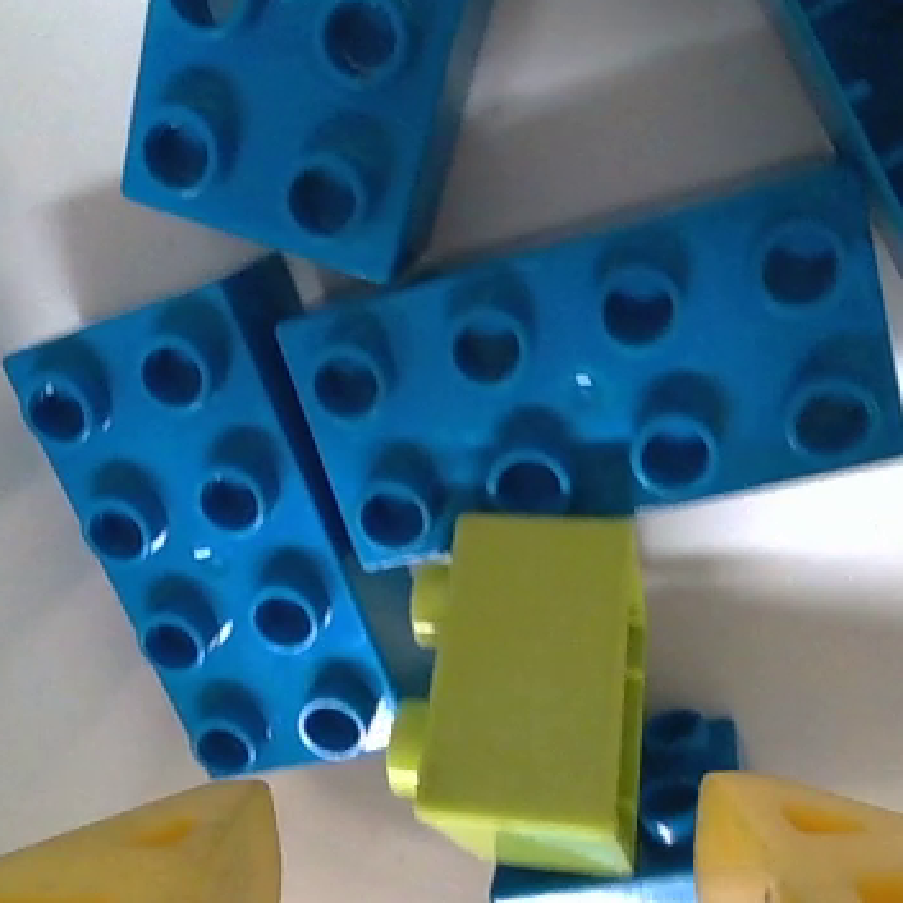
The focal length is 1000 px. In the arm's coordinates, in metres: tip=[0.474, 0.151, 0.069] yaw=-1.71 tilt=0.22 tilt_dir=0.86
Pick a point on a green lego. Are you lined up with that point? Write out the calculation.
Green lego: at (528, 686)
Going straight down, the gripper lands at: (498, 780)
Offset right in the image: about 0.002 m
Offset up in the image: about 0.006 m
Image right, in the arm's axes = (cos(yaw), sin(yaw)) = (cos(-1.71), sin(-1.71)) = (-0.139, -0.990)
Image up, in the arm's axes = (-sin(yaw), cos(yaw)) = (0.990, -0.139)
Move = offset right * image right + offset up * image up = 0.002 * (-0.139, -0.990) + 0.006 * (0.990, -0.139) = (0.006, -0.003) m
Goal = tip + move = (0.474, 0.151) + (0.006, -0.003) = (0.480, 0.148) m
Length of the move = sqrt(0.006^2 + (-0.003)^2) = 0.007 m
Lined up (within 0.02 m)? 0.007 < 0.02, so yes
